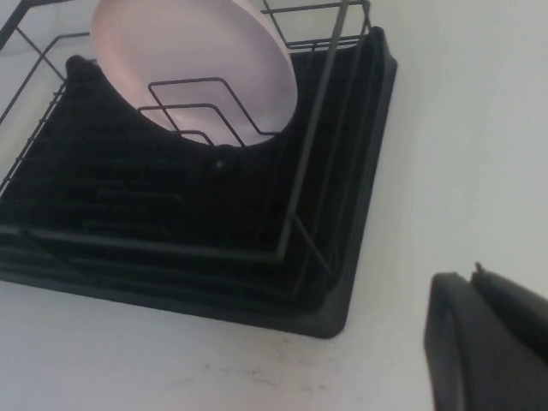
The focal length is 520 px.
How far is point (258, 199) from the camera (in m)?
0.49
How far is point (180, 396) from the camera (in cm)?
42.5
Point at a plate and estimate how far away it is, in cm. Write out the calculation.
Pixel: (168, 43)
Edges: (104, 73), (294, 73)
Size in the image = 294 - 104 = 190 px
Physical size: about 17.6 cm
Distance = focal length * physical size / size in the image = 520 * 17.6 / 190 = 48.2 cm
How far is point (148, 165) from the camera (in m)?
0.57
